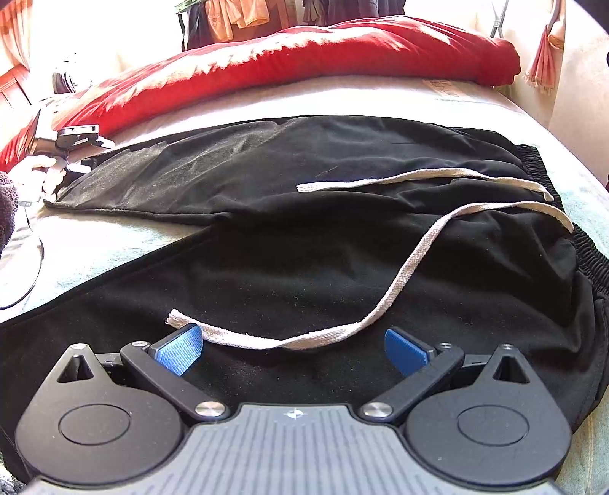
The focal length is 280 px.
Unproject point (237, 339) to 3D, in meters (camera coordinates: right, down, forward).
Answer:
(-0.039, 0.052, 0.181)

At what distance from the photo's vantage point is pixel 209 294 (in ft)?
0.690

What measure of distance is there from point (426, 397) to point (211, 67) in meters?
0.698

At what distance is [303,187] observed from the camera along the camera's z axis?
0.860ft

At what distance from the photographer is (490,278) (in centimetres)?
17.7

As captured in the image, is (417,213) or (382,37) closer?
(417,213)

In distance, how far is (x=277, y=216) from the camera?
226 mm

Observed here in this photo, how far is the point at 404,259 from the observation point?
199 millimetres

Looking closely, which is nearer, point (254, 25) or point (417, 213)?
point (417, 213)

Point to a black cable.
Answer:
(42,255)

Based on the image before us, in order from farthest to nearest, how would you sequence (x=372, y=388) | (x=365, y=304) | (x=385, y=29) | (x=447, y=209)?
(x=385, y=29) > (x=447, y=209) > (x=365, y=304) > (x=372, y=388)

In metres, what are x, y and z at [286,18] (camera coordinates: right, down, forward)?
(-0.055, -1.463, 1.241)

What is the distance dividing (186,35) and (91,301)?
1.872m

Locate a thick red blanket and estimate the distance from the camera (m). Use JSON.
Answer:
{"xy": [304, 60], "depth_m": 0.508}

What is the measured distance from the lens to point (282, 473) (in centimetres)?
3.7

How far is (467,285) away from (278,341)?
0.141 metres

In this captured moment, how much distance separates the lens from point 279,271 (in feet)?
0.695

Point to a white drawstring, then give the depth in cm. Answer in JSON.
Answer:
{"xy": [411, 266], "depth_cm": 18.8}

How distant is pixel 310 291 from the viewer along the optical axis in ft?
0.642

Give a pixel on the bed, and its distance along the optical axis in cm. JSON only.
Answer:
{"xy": [355, 98], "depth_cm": 44.2}

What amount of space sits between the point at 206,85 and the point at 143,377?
25.82 inches
